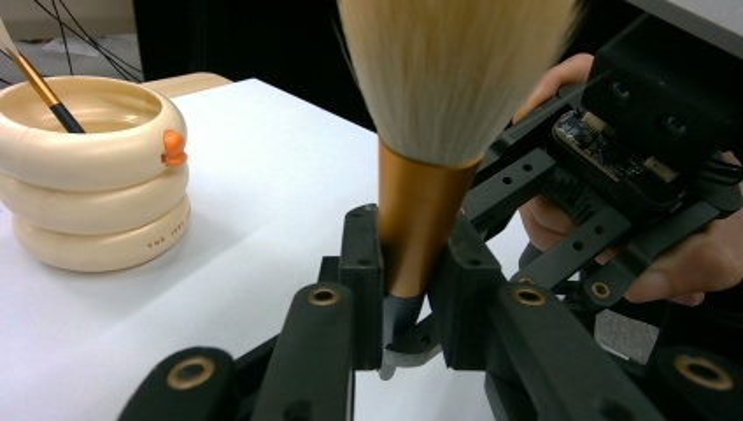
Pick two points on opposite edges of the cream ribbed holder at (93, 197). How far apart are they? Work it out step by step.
Actual size ≈ 12.7 cm
Opposite edges: (95, 78), (95, 271)
Apparent size = 271 - 78 = 193 px
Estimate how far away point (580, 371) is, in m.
0.051
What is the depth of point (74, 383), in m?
0.194
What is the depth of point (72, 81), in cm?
24.4
